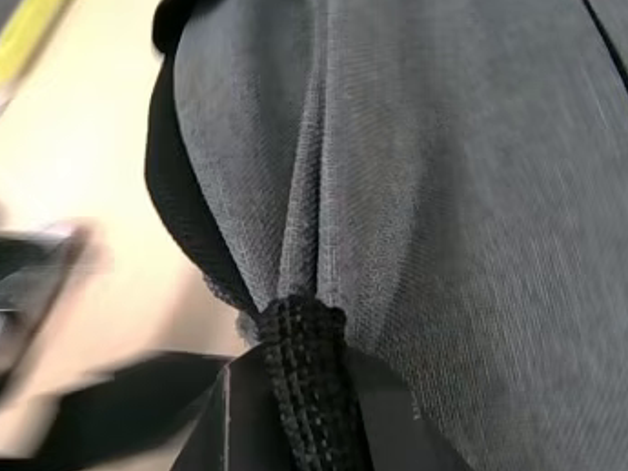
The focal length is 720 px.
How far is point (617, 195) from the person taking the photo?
0.129m

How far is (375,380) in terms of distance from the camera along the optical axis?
0.079m

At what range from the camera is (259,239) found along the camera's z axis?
0.107 m

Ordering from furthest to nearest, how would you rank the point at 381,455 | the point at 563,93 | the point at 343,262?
1. the point at 563,93
2. the point at 343,262
3. the point at 381,455

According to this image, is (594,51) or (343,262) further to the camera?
(594,51)

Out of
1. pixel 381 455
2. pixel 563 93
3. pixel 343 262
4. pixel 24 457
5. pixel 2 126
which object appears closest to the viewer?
pixel 381 455

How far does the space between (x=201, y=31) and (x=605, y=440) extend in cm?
10.5

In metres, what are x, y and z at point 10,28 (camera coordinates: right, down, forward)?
(-0.273, -0.187, 0.629)

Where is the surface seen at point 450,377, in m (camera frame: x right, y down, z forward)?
(0.020, 0.021, 0.108)

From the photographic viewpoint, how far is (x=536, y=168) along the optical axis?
0.131m

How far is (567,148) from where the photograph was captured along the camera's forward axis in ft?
0.442

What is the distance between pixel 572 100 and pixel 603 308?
45 mm

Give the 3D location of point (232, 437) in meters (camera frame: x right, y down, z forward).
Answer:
(-0.008, 0.020, 0.069)

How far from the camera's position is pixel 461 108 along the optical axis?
13.8cm

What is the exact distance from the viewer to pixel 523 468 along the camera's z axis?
10.3 cm

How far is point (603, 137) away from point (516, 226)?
2.8 centimetres

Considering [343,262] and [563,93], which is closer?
[343,262]

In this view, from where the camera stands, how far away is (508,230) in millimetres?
122

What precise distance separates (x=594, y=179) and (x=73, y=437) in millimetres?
147

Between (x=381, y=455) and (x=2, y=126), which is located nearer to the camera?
(x=381, y=455)

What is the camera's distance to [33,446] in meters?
0.194

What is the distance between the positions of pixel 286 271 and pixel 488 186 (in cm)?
4.5

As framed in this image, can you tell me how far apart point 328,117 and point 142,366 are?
0.370ft
